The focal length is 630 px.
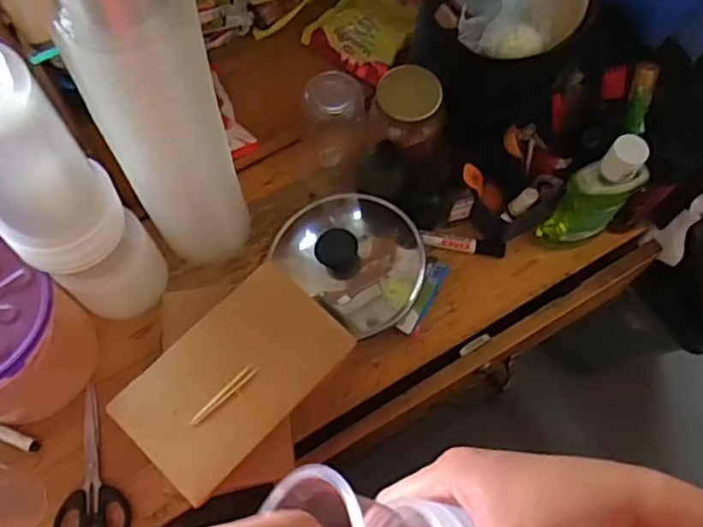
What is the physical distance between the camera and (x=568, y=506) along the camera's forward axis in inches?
10.98

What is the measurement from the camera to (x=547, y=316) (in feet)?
2.26

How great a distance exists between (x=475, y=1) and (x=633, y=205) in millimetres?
263

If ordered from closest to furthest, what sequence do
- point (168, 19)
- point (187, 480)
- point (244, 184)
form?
point (168, 19) < point (187, 480) < point (244, 184)

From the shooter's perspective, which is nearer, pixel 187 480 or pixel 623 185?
pixel 187 480

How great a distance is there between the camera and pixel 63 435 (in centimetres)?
61.1

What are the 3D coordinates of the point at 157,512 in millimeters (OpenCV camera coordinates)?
(-180, 231, 585)

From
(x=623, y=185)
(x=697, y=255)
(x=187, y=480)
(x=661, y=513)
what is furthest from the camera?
(x=697, y=255)

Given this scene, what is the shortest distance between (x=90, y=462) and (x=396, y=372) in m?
0.31

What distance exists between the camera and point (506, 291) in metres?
0.67

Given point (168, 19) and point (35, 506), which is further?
point (35, 506)

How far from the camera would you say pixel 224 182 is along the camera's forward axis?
0.59 meters

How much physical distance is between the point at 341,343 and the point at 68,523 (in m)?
0.30

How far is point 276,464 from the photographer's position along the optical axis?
564 mm

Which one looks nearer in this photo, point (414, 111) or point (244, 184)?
point (414, 111)

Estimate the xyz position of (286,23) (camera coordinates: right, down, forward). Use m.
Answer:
(-0.081, -0.297, 0.778)

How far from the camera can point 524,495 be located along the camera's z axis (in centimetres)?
28.8

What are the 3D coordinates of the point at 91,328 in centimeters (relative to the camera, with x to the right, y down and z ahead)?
(-26.7, 6.7, 64.8)

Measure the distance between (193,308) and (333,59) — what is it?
35.1cm

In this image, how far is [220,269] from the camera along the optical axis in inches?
27.18

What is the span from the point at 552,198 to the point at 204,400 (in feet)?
1.28

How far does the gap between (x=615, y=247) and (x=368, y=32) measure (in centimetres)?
37.5

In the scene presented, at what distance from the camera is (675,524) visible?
284 mm
